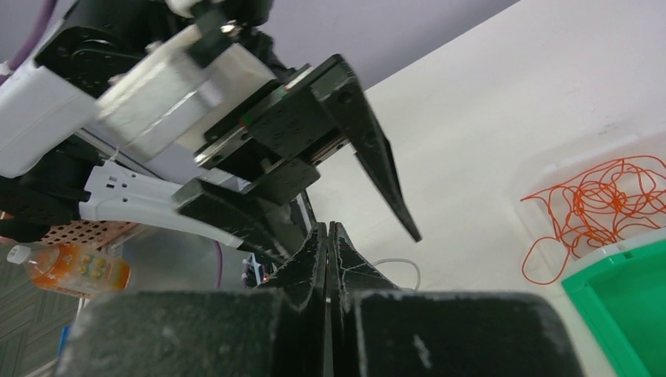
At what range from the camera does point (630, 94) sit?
486 millimetres

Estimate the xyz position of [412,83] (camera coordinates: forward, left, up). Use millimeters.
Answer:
(673, -162, 211)

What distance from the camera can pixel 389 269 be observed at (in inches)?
20.17

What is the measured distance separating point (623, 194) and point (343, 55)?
1.696 feet

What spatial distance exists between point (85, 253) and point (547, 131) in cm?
84.9

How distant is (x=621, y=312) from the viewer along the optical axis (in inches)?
14.73

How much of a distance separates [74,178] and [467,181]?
1.719 ft

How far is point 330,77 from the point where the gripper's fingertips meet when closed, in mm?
71

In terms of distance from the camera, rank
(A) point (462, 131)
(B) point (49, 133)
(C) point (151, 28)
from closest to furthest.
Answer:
(C) point (151, 28) < (B) point (49, 133) < (A) point (462, 131)

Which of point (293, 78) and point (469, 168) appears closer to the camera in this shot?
point (293, 78)

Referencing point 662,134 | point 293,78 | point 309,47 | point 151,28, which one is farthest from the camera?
point 309,47

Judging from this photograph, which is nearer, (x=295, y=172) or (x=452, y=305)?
(x=452, y=305)

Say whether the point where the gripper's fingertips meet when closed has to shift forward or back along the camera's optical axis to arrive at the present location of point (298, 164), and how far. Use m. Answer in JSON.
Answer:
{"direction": "forward", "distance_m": 0.070}

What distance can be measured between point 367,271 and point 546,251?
1.325 ft

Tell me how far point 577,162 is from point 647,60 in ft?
0.82

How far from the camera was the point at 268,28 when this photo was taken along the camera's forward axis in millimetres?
609

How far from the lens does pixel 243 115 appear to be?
17.3 cm

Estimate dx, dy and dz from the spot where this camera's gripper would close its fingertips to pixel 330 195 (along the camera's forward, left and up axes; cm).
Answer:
(47.4, 0.0, 0.6)

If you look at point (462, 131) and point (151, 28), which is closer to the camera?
point (151, 28)

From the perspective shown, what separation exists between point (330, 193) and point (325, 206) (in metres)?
0.03

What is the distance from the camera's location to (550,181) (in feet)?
1.40

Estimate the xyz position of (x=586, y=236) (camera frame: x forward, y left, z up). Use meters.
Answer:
(0.420, -0.319, -0.058)

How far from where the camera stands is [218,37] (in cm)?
12.1

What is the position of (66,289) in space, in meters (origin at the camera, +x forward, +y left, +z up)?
(0.630, 0.497, -0.187)

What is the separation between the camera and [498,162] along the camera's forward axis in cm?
52.2

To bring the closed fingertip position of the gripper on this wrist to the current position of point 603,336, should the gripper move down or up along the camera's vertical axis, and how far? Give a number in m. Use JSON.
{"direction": "down", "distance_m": 0.134}

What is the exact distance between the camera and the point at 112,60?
0.678ft
